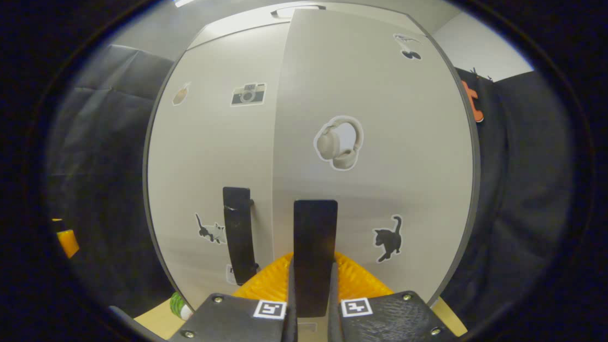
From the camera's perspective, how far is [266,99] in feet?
0.620

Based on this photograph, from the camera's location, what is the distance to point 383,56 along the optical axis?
0.501 ft

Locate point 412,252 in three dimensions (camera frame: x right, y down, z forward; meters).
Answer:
(0.121, 0.102, 0.148)

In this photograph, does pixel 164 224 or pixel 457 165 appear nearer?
pixel 457 165

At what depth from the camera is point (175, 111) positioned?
0.647ft

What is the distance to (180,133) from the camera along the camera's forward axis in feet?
0.638

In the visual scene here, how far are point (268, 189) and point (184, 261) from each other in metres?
0.199

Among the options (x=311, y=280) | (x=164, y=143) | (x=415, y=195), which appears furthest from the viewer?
(x=164, y=143)

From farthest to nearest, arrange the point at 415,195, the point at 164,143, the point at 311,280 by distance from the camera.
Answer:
the point at 164,143 > the point at 415,195 > the point at 311,280

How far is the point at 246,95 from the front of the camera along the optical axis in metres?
0.191

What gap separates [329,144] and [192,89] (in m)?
0.226

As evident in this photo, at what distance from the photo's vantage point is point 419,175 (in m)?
0.149

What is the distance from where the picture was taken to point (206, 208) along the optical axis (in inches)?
7.42

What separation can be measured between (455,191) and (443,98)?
12.9 centimetres

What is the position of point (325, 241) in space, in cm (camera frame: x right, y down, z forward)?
(1.6, 5.9, 11.8)

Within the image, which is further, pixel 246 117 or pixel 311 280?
pixel 246 117

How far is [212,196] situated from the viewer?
0.188 metres

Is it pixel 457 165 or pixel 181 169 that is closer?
pixel 457 165

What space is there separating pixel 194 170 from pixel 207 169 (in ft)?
0.071

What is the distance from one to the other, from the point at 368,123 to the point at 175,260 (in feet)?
1.128

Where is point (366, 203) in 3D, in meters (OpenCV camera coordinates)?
(0.057, 0.033, 0.151)

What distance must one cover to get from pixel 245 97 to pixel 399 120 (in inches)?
7.00

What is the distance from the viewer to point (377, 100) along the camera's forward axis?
0.498 feet
